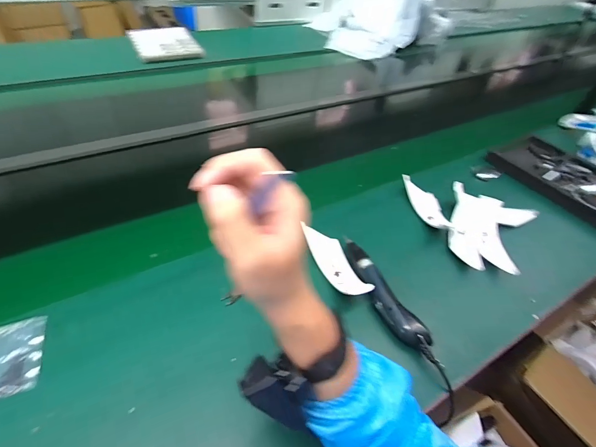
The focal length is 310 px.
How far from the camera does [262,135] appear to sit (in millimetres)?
1691

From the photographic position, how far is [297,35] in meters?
1.713

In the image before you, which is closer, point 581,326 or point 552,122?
point 552,122

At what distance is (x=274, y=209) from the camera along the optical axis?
21.1cm

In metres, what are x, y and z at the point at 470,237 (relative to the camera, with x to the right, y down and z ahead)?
(0.370, 0.029, 0.691)

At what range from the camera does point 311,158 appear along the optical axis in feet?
5.872

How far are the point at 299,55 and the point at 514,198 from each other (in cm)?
129.9

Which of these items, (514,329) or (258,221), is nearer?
(258,221)

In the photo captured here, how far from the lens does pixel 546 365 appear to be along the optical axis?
0.748m

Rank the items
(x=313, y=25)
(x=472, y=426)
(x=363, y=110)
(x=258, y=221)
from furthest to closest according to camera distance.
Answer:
(x=363, y=110) > (x=313, y=25) > (x=472, y=426) > (x=258, y=221)

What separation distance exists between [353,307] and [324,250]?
11.8 cm

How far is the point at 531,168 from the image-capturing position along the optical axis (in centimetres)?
89.6

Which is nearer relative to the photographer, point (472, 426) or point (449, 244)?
point (449, 244)

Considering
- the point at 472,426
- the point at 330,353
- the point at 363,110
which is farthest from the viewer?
the point at 363,110

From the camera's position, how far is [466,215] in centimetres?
71.3

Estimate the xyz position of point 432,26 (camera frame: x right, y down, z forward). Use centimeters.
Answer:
(69.6, -102.2, 160.1)

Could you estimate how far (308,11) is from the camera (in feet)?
5.346

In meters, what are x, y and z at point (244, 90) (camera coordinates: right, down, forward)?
(-0.367, -0.905, 2.088)

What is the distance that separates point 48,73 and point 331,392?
5.028 feet

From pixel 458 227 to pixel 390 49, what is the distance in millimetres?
1205

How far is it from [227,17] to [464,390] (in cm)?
247.8

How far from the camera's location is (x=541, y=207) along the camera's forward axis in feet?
2.865

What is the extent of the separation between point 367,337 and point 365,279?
95 millimetres
